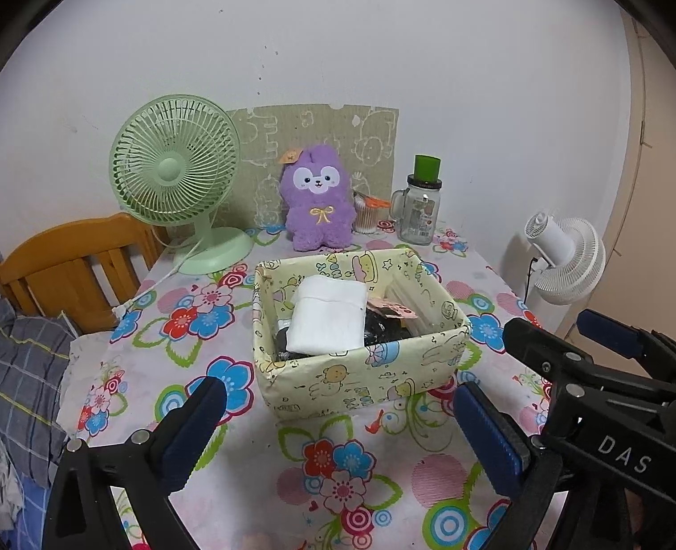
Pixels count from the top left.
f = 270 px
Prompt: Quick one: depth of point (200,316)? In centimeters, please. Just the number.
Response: 37.2

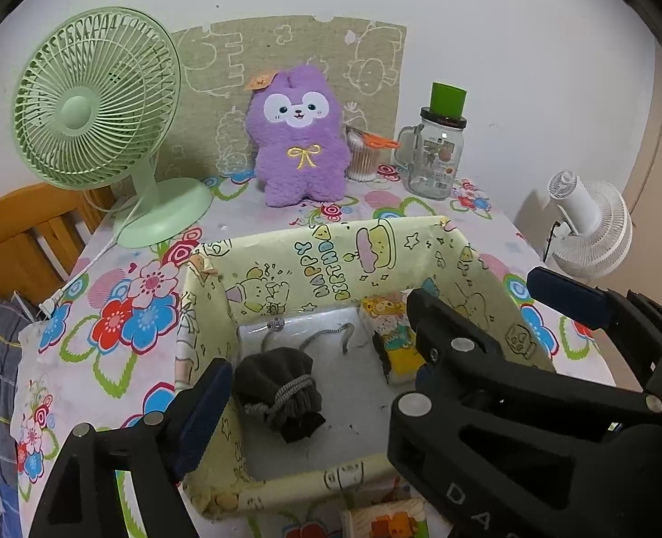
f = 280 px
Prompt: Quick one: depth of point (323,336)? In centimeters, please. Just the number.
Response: 22.6

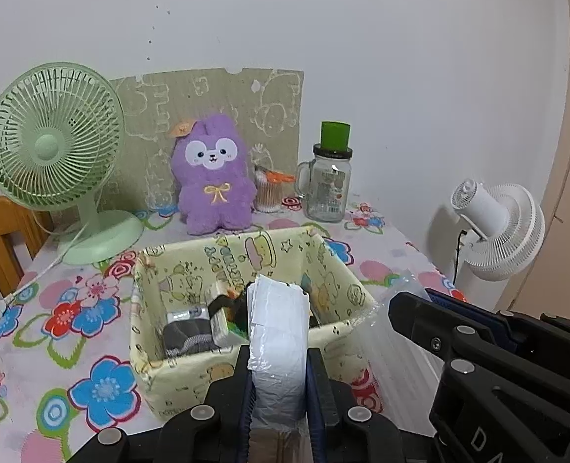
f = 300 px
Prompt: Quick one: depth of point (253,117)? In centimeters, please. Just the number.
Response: 58.3

